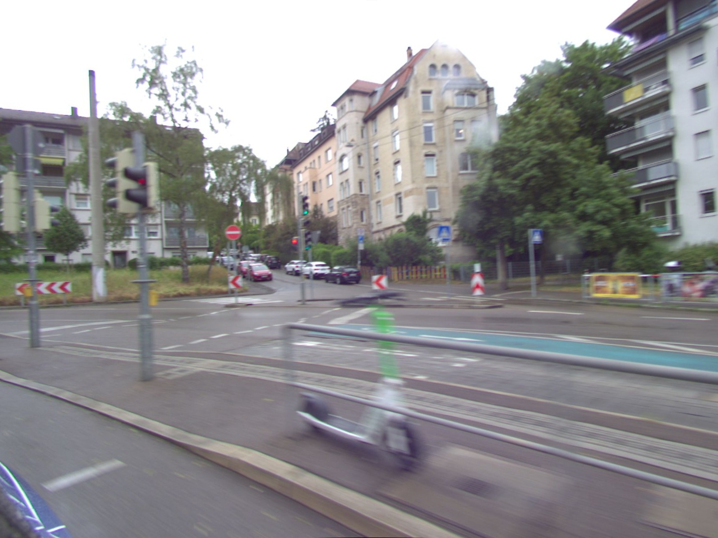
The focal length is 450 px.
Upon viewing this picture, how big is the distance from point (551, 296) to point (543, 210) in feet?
21.5

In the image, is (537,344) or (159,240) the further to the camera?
(159,240)

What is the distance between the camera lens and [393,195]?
46.1 metres

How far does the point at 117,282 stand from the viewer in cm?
3130

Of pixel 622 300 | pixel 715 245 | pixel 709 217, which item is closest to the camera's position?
pixel 622 300

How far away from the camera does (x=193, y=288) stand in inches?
1122

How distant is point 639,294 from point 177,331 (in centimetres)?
1482

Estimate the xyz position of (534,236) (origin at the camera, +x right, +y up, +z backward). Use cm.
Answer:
(784, 140, -1967)

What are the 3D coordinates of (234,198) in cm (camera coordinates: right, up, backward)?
(-917, 508, -3335)

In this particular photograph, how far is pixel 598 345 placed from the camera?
8.15 metres

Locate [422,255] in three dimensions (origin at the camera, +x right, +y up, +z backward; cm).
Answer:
(513, 105, -3595)

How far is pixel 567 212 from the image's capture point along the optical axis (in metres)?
21.7

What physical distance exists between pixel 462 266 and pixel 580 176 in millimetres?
17148

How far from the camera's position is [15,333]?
11866 mm

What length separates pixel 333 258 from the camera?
4467 centimetres

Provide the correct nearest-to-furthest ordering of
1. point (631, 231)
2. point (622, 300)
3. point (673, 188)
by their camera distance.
1. point (622, 300)
2. point (631, 231)
3. point (673, 188)

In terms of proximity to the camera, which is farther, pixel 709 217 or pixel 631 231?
pixel 709 217

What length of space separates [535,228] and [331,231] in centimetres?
3878

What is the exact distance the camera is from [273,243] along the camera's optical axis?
58769 millimetres

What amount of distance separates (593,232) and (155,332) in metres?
18.7

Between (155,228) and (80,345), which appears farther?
(155,228)

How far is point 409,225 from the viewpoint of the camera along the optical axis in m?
43.1

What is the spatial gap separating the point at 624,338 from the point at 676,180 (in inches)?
957
